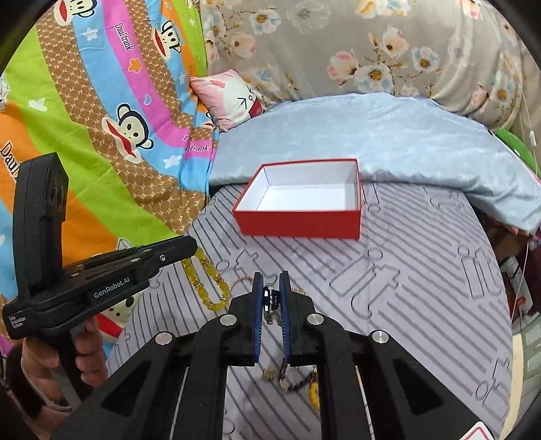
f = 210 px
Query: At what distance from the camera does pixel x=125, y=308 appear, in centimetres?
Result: ~33.1 centimetres
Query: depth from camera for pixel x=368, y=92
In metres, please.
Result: ~0.903 metres
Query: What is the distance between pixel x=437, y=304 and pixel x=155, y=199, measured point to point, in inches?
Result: ~25.8 inches
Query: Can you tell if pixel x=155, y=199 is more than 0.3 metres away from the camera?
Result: Yes
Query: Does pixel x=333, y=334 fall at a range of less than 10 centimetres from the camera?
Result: Yes
